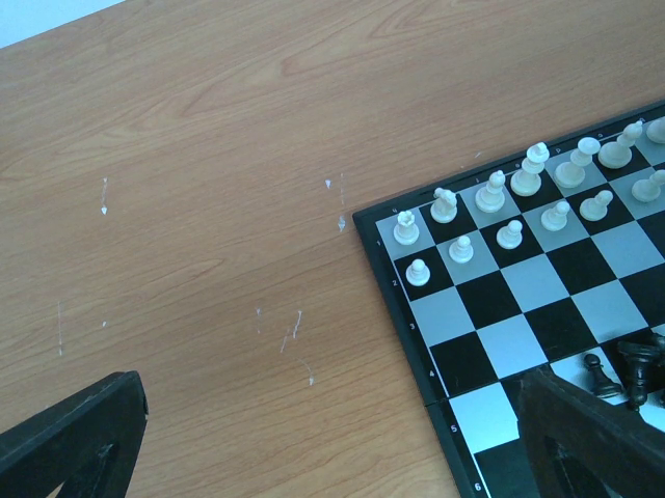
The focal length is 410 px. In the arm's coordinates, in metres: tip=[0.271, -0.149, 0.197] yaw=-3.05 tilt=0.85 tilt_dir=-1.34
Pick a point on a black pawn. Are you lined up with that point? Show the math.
Black pawn: at (604, 388)
Going straight down, the gripper lands at: (376, 415)
Gap right in the image ~ 0.127 m
Gap up in the image ~ 0.012 m
Image right, in the arm's axes = (cos(yaw), sin(yaw)) = (cos(-3.05), sin(-3.05)) = (-0.996, -0.091)
Image up, in the arm's axes = (-sin(yaw), cos(yaw)) = (0.091, -0.996)
Move = gap right * image right + gap up * image up = 0.127 * (-0.996, -0.091) + 0.012 * (0.091, -0.996) = (-0.125, -0.024) m
New position = tip + move = (0.271, -0.149) + (-0.125, -0.024) = (0.146, -0.173) m
Distance to move = sqrt((-0.125)**2 + (-0.024)**2) = 0.127 m
Lined up (within 0.02 m)? 0.127 >= 0.02, so no
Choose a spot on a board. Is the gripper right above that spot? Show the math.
Board: at (555, 300)
Going straight down, the gripper lands at: (376, 415)
Gap right in the image ~ 0.116 m
Gap up in the image ~ 0.066 m
Image right, in the arm's axes = (cos(yaw), sin(yaw)) = (cos(-3.05), sin(-3.05)) = (-0.996, -0.091)
Image up, in the arm's axes = (-sin(yaw), cos(yaw)) = (0.091, -0.996)
Move = gap right * image right + gap up * image up = 0.116 * (-0.996, -0.091) + 0.066 * (0.091, -0.996) = (-0.110, -0.076) m
New position = tip + move = (0.271, -0.149) + (-0.110, -0.076) = (0.161, -0.225) m
Distance to move = sqrt((-0.110)**2 + (-0.076)**2) = 0.134 m
Lined up (within 0.02 m)? 0.134 >= 0.02, so no
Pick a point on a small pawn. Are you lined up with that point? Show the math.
Small pawn: at (594, 208)
Going straight down, the gripper lands at: (376, 415)
Gap right in the image ~ 0.149 m
Gap up in the image ~ 0.124 m
Image right, in the arm's axes = (cos(yaw), sin(yaw)) = (cos(-3.05), sin(-3.05)) = (-0.996, -0.091)
Image up, in the arm's axes = (-sin(yaw), cos(yaw)) = (0.091, -0.996)
Move = gap right * image right + gap up * image up = 0.149 * (-0.996, -0.091) + 0.124 * (0.091, -0.996) = (-0.137, -0.137) m
New position = tip + move = (0.271, -0.149) + (-0.137, -0.137) = (0.134, -0.286) m
Distance to move = sqrt((-0.137)**2 + (-0.137)**2) = 0.194 m
Lined up (within 0.02 m)? 0.194 >= 0.02, so no
